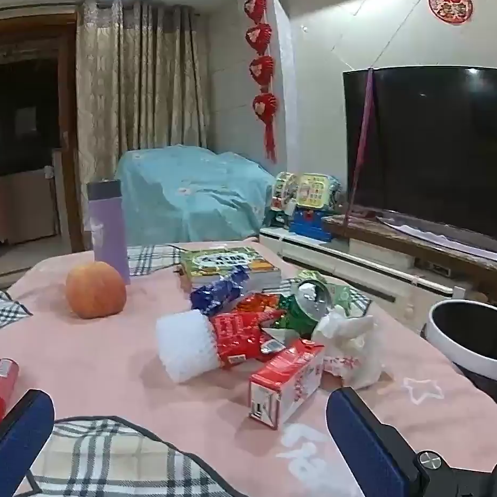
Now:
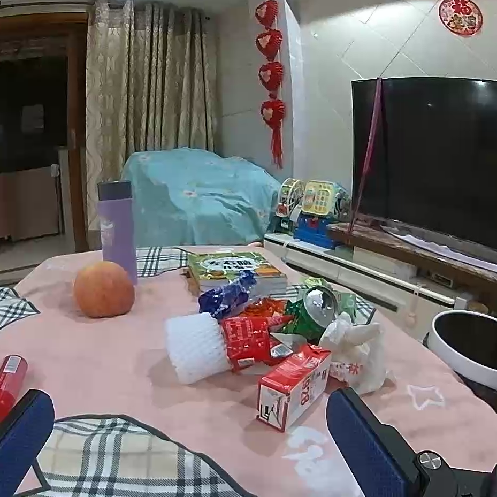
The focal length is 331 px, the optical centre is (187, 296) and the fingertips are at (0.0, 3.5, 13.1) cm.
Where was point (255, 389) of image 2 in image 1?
[246, 387]
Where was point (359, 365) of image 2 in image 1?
[353, 359]
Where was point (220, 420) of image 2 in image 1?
[212, 420]
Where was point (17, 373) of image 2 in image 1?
[8, 377]
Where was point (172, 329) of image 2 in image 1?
[163, 328]
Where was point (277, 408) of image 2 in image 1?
[269, 406]
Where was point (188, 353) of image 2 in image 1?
[179, 352]
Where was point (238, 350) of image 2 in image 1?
[228, 347]
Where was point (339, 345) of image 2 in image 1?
[333, 339]
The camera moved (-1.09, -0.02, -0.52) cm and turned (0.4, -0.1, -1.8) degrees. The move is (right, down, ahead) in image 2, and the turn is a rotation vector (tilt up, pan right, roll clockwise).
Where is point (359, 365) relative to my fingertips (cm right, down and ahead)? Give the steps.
Same point in image 1: (353, 359)
Lens distortion: too large to triangulate
Depth by eye ~ 30.5 cm
Right of the camera ~ 17.8 cm
Down from the camera ~ 7.2 cm
From the fingertips = (right, down, depth) - fingertips = (17.8, 7.2, 30.5) - (0.0, 3.5, 13.1) = (17.8, 3.7, 17.4) cm
Would the fingertips close on that exact spot? no
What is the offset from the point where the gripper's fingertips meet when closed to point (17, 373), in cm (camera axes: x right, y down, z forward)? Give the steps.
Same point in image 1: (8, 377)
Lens distortion: too large to triangulate
Depth by eye ~ 31.2 cm
Right of the camera ~ -18.1 cm
Down from the camera ~ 8.2 cm
From the fingertips = (right, down, depth) - fingertips = (-18.1, 8.2, 31.2) - (0.0, 3.5, 13.1) = (-18.1, 4.7, 18.1) cm
Would the fingertips close on that exact spot? no
